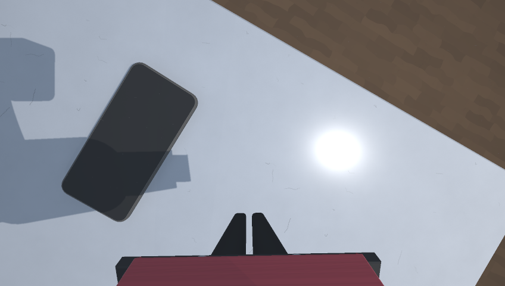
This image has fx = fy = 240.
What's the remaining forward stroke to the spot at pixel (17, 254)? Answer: 106mm
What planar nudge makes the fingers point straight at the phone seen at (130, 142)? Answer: 122mm to the left, 18mm up
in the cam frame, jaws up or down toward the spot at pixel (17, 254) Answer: Down
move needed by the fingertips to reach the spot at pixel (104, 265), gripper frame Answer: 159mm to the left, 117mm down, 107mm forward
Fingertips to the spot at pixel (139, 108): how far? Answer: 177mm
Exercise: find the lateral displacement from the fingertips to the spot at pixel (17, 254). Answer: 248mm to the left
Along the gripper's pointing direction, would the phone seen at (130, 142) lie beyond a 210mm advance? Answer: No
